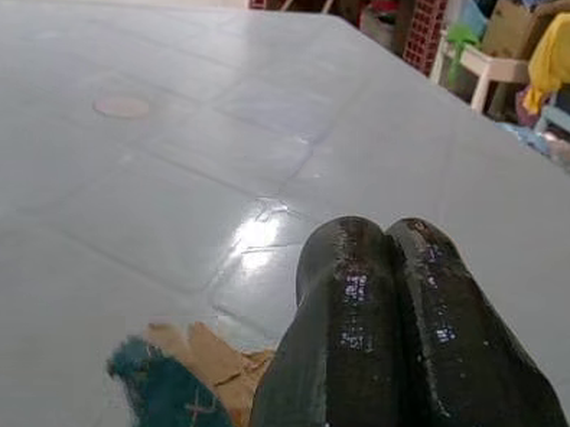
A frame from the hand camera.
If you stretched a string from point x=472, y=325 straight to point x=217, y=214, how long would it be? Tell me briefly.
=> Point x=472, y=325 and point x=217, y=214 sit about 13.0 in from each other.
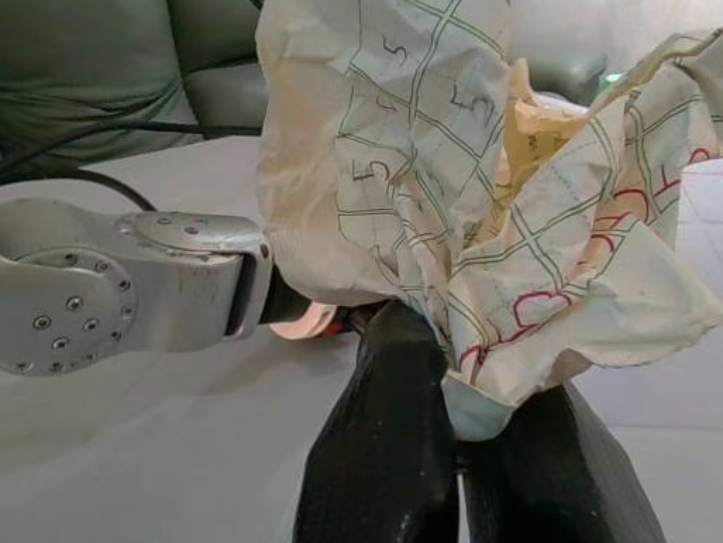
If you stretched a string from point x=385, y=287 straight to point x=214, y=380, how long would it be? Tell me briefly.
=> Point x=385, y=287 and point x=214, y=380 sit about 9.0 in from each other.
